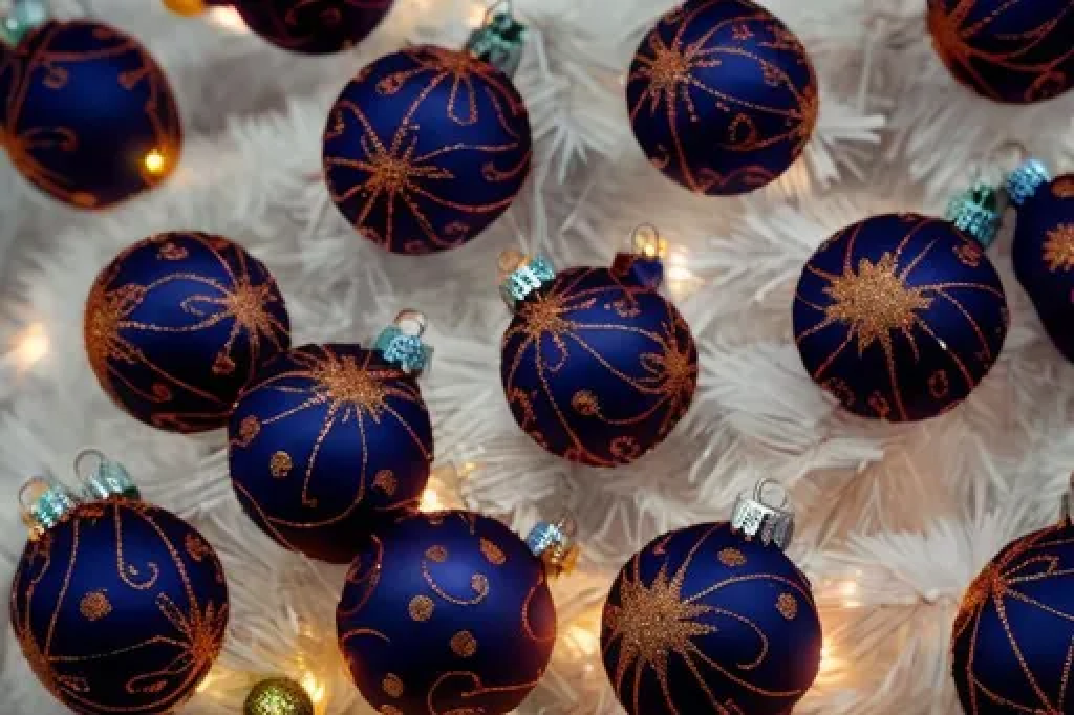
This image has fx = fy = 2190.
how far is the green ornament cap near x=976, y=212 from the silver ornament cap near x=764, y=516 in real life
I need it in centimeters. 11.2
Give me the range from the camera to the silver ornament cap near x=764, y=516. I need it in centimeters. 60.5
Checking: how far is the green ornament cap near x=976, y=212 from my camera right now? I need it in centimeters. 63.5
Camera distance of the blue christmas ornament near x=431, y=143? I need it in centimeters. 62.6
